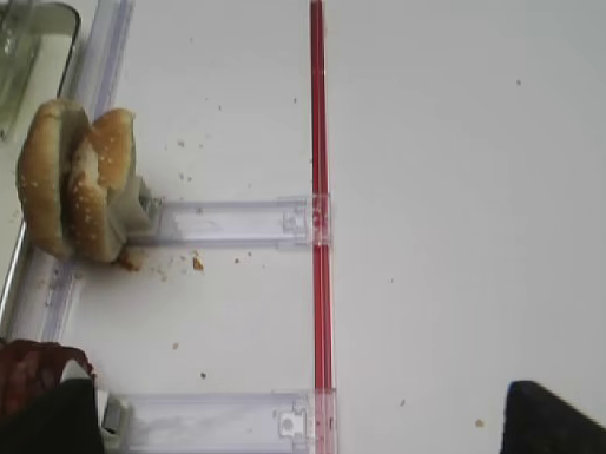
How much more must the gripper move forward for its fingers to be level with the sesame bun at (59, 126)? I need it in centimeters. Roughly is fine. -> 21 centimeters.
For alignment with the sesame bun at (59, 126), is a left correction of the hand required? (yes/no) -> Yes.
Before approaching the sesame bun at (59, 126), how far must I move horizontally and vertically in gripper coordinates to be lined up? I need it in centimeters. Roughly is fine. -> 12 centimeters to the left, 3 centimeters up.
